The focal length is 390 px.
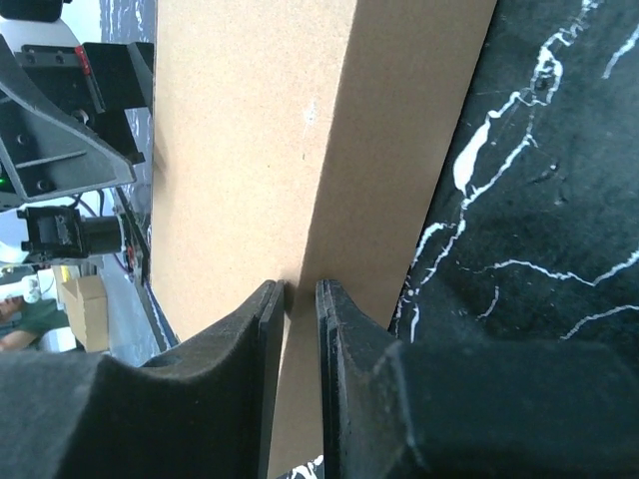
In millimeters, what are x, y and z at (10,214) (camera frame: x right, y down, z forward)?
(-417, -39, 522)

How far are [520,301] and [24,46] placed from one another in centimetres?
34.2

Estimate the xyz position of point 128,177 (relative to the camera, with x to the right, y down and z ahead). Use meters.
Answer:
(-0.115, -0.040, 0.235)

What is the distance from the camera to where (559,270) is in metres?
0.129

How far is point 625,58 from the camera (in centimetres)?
10.9

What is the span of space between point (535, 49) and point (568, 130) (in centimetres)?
2.9

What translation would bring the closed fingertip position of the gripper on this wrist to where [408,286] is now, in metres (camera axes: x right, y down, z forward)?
(0.049, 0.003, 0.033)

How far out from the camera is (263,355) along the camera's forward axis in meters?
0.106

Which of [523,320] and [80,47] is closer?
[523,320]

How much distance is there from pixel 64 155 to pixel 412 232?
216mm

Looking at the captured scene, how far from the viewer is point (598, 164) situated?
117mm

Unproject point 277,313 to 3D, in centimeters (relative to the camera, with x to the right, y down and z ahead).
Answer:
(-1.4, 2.3, 13.1)

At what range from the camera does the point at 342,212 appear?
0.146 m

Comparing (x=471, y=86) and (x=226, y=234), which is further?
(x=226, y=234)

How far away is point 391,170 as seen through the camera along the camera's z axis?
0.487 feet

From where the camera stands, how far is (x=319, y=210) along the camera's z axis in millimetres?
141

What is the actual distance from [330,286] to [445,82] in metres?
0.085

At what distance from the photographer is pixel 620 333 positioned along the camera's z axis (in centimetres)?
11.7

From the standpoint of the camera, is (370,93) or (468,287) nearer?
(370,93)

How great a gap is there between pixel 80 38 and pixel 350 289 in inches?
31.07

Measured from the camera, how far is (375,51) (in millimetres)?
125

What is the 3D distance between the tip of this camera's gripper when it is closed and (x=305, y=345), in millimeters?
30

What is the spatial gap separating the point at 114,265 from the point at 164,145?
2.152ft

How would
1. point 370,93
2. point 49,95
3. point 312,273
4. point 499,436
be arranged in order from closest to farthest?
1. point 499,436
2. point 370,93
3. point 312,273
4. point 49,95

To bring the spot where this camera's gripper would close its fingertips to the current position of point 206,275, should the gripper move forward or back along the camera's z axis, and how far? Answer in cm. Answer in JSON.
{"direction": "forward", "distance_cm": 7.2}

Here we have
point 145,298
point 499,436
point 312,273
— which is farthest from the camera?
point 145,298

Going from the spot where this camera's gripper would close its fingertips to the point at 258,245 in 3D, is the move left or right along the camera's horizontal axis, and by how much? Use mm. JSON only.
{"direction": "left", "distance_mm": 19}
